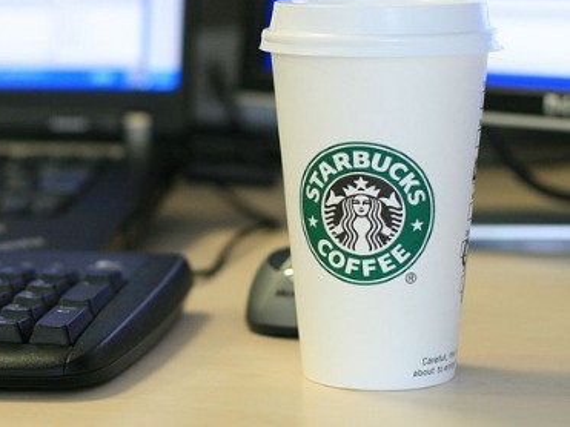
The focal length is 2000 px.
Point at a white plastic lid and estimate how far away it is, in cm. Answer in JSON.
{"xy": [380, 28], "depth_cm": 78.2}
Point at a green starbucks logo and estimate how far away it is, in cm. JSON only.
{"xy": [366, 211], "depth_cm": 80.6}
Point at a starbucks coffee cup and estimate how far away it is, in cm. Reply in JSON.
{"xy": [378, 178], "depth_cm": 80.1}
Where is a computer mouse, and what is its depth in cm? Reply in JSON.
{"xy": [274, 297], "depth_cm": 91.1}
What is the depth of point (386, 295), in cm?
81.1
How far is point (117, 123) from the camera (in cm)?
125.0
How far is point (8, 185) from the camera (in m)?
1.131
